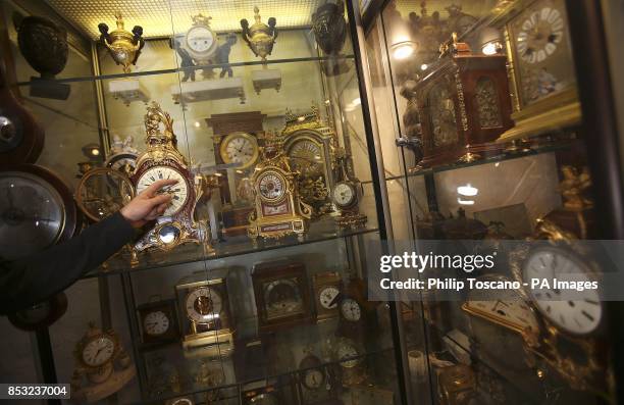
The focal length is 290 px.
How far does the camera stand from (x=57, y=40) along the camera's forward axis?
1.25 metres

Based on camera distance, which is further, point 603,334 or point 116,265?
point 116,265

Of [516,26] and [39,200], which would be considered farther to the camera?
[39,200]

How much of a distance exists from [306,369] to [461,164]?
105 centimetres

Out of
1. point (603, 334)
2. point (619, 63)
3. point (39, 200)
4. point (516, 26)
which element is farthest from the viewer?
point (39, 200)

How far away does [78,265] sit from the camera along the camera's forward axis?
0.90 m

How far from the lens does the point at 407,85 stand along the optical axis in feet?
3.83

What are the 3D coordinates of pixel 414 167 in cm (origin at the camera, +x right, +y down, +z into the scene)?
(42, -14, 119)

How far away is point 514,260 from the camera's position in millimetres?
723

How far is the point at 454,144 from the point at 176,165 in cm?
109

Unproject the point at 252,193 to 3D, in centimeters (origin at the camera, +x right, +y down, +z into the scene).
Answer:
(-27, -4, 130)

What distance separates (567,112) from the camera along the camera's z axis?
0.53 metres

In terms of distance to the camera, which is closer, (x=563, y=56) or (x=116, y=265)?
(x=563, y=56)

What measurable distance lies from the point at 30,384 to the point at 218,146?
4.31 feet

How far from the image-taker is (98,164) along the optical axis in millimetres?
1346

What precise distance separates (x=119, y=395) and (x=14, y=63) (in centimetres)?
146

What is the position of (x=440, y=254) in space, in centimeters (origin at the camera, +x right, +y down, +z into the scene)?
(45, 18, 100)

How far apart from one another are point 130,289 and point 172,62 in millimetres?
1157

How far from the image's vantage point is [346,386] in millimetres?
1310

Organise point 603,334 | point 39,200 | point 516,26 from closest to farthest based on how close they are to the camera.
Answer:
point 603,334 < point 516,26 < point 39,200

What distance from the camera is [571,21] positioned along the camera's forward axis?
49cm

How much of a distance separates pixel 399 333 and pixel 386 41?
1241 millimetres

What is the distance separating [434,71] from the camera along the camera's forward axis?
0.94 m
